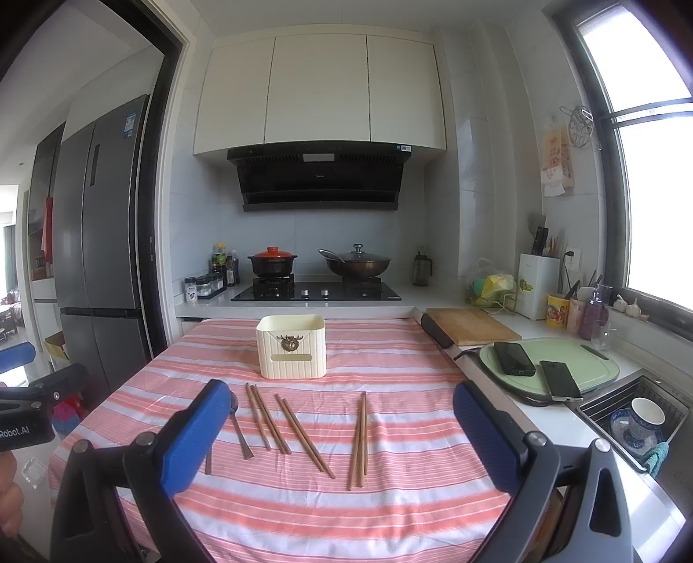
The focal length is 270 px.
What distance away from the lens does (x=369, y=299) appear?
3.854 feet

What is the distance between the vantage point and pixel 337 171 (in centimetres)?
135.3

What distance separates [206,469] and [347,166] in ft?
4.560

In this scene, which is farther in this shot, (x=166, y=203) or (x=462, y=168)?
(x=462, y=168)

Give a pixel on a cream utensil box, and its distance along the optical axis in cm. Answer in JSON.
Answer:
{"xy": [292, 346], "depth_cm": 59.3}

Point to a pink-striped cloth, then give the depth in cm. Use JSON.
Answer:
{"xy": [388, 516], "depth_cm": 24.0}

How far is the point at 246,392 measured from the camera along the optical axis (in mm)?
534

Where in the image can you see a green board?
[605, 371]

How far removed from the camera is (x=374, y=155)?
3.949 ft

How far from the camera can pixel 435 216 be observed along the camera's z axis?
141.1 cm

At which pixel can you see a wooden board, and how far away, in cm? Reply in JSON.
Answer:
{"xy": [470, 325], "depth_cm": 77.1}

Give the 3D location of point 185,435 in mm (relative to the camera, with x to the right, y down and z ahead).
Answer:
(-54, 51, 68)

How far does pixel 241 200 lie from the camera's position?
60.08 inches

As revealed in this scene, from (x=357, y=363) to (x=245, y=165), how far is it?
3.769ft

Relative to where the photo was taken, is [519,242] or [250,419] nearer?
[250,419]

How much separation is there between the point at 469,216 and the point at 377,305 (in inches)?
23.31

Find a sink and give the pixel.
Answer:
(679, 418)

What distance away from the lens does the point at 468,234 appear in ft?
3.698

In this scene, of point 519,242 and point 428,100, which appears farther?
point 428,100

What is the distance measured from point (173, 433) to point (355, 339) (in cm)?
81.5

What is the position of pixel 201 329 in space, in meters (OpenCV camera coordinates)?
(-0.545, 0.173, 0.901)

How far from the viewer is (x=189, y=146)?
104.4 cm
